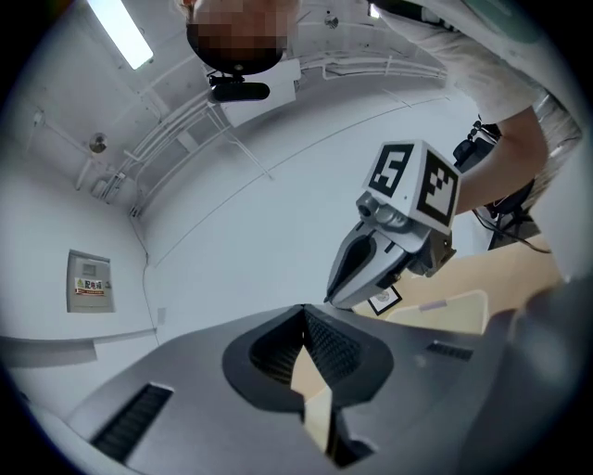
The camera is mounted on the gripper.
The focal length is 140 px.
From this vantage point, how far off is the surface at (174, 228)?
Maybe 119.5 centimeters.
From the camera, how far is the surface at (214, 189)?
123.3 centimeters, roughly.
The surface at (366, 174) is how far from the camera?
Roughly 107.6 centimeters from the viewpoint.
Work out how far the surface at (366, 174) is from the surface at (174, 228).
193.8 centimeters
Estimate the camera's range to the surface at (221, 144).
Estimated at 141.0 centimeters.
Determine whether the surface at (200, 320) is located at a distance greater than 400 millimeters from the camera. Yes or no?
yes
